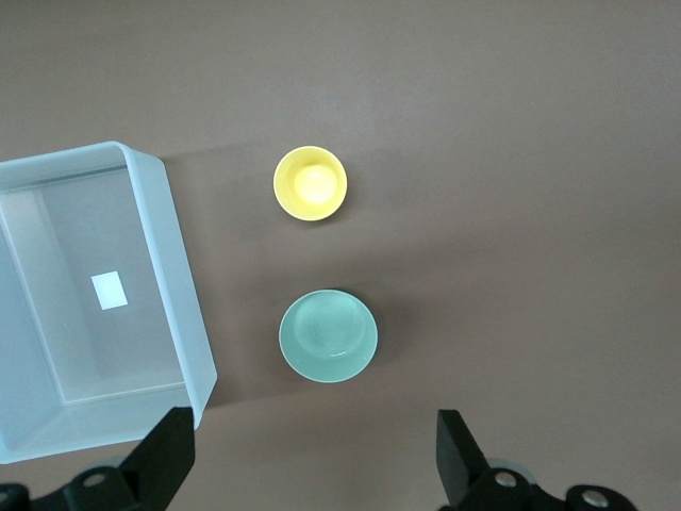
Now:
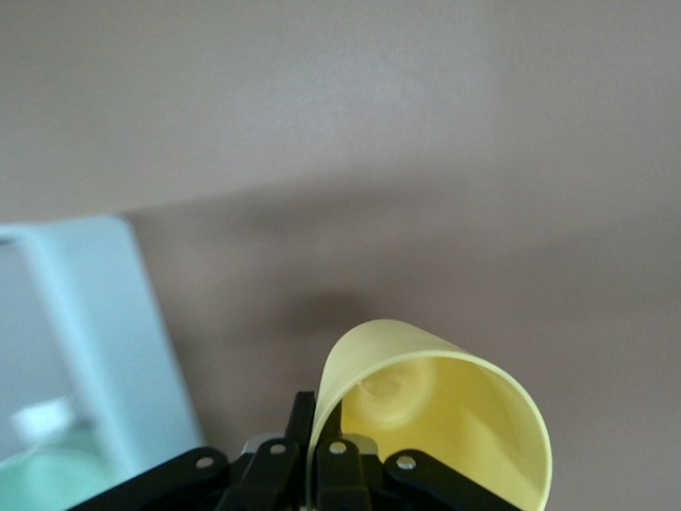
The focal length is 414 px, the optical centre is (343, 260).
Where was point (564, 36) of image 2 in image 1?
[404, 60]
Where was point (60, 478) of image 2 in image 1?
[116, 318]
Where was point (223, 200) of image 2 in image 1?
[219, 148]
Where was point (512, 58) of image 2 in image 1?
[376, 71]
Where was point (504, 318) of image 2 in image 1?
[383, 223]
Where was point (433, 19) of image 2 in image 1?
[332, 51]
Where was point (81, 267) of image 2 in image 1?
[144, 170]
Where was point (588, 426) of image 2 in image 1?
[442, 298]
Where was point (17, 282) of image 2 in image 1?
[103, 194]
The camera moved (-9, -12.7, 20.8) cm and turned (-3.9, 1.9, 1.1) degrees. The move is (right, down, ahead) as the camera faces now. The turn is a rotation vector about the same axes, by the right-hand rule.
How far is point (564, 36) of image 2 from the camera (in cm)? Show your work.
Same point in image 1: (404, 60)
Lens distortion: small
Corrected for the turn = (404, 60) rotated by (3.9, -1.9, -1.1) degrees = (388, 24)
Disparity in x = 388 - 564 = -176 px
Pixels from centre = 388 - 343 = 45 px
Depth = (focal length * move right - pixels from centre * move ahead) / disparity = (414 * (-9) - 45 * 20.8) / (-176) = (-3726 - 936) / (-176) = -4662 / (-176) = 26.5 cm
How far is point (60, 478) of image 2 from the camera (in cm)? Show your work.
Same point in image 1: (116, 318)
Lens distortion: small
Corrected for the turn = (116, 318) rotated by (3.9, -1.9, -1.1) degrees = (101, 295)
Disparity in y = 295 - 478 = -183 px
Pixels from centre = 295 - 260 = 35 px
Depth = (focal length * move down - pixels from centre * move ahead) / disparity = (414 * (-12.7) - 35 * 20.8) / (-183) = (-5257.8 - 728) / (-183) = -5985.8 / (-183) = 32.7 cm
